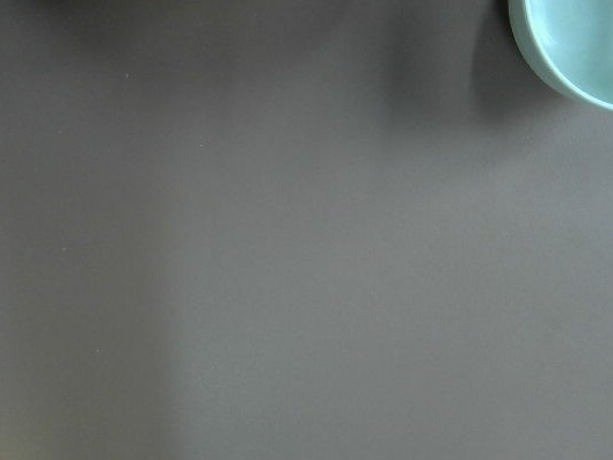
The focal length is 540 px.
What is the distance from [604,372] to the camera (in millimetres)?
368

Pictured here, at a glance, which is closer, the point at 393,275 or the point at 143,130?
the point at 143,130

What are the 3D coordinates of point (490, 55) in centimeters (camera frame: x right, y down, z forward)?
(11.5, -10.9, 33.2)

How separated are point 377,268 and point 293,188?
74mm

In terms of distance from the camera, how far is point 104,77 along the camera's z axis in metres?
0.309

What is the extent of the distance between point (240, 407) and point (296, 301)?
0.249 feet

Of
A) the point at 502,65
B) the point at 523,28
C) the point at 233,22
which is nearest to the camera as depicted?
the point at 523,28

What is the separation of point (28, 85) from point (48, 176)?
54mm

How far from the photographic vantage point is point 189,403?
0.339 metres

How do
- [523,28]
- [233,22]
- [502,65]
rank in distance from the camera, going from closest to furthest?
1. [523,28]
2. [233,22]
3. [502,65]

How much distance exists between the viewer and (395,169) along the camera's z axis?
1.099 feet

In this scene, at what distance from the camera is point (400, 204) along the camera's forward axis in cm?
33.8

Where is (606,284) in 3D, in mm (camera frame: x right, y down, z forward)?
(198, 36, 360)

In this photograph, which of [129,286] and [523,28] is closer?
[523,28]

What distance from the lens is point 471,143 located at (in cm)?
33.8

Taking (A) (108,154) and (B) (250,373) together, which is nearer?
(A) (108,154)

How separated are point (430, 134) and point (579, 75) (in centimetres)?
9.9

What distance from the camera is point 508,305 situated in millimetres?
354

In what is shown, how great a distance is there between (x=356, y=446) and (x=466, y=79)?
0.245m

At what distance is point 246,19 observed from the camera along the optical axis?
0.313m

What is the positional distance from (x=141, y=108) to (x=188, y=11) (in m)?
0.063

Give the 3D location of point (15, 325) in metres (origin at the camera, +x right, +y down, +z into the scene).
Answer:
(-0.175, 0.057, 0.321)

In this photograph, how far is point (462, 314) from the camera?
35.2 cm
